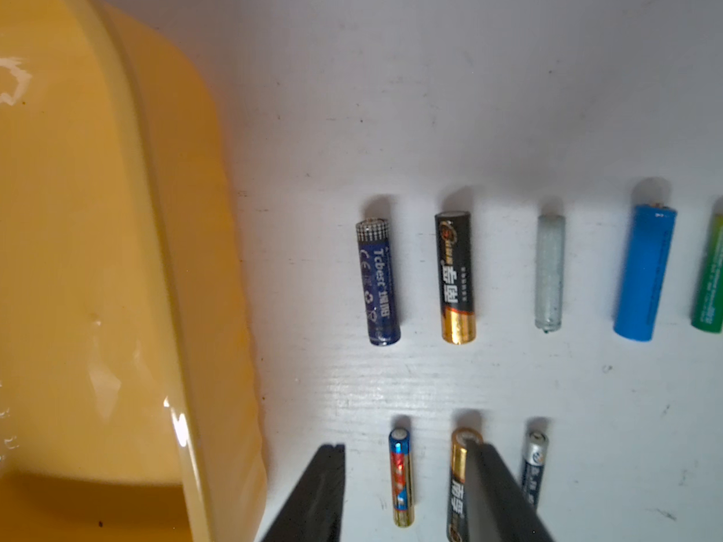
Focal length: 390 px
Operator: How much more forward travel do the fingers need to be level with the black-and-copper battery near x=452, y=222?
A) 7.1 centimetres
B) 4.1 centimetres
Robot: A
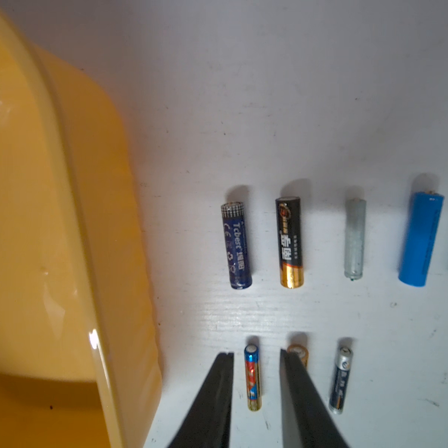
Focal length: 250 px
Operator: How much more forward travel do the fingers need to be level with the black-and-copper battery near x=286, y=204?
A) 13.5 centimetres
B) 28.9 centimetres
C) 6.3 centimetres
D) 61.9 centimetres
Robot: C
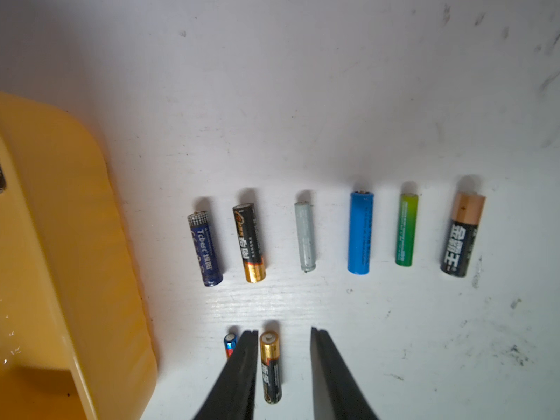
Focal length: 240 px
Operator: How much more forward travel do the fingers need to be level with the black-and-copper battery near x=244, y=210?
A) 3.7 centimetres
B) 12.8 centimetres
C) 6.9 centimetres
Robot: C
